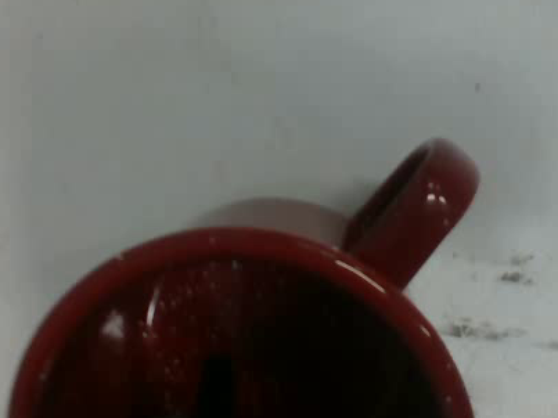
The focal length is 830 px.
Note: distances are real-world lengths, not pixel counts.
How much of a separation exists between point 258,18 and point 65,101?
0.062 metres

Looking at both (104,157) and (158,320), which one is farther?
(104,157)

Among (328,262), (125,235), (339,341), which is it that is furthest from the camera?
(125,235)

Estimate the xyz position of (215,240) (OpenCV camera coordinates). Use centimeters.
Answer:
(-1.3, 0.6, 17.1)

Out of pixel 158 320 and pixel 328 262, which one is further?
pixel 158 320

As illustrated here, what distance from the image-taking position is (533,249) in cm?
24.2

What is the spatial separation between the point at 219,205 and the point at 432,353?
3.96 inches

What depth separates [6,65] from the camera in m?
0.247

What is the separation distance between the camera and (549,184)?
238 mm

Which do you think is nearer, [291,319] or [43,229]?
[291,319]

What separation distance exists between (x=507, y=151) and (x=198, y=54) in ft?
0.302

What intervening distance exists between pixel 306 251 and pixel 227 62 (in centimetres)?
9.0

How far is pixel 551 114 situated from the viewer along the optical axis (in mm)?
235

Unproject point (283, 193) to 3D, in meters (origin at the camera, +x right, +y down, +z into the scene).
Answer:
(0.001, -0.005, 0.246)

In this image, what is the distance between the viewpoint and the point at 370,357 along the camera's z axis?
221 mm

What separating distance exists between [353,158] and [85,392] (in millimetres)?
100

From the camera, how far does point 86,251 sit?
10.01 inches

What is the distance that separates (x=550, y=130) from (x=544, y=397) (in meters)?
0.079

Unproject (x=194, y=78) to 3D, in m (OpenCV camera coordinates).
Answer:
(-0.024, -0.038, 0.242)

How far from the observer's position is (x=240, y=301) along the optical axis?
8.77 inches

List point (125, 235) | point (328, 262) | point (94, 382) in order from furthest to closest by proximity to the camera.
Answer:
point (125, 235) → point (94, 382) → point (328, 262)

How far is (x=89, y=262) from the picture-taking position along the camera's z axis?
255 millimetres

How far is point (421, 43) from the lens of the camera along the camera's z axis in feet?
0.770
